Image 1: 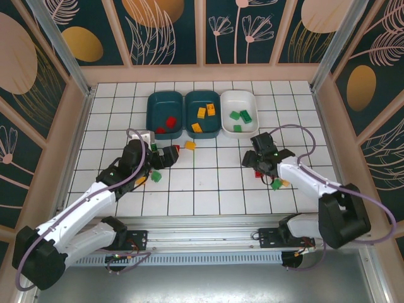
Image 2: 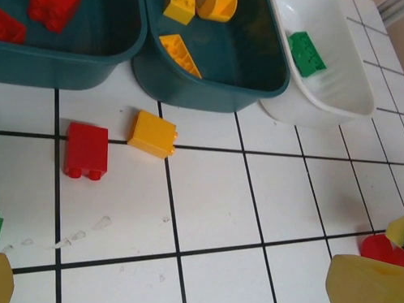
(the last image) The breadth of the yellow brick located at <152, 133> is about 4 centimetres.
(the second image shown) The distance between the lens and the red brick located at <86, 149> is 25 centimetres.
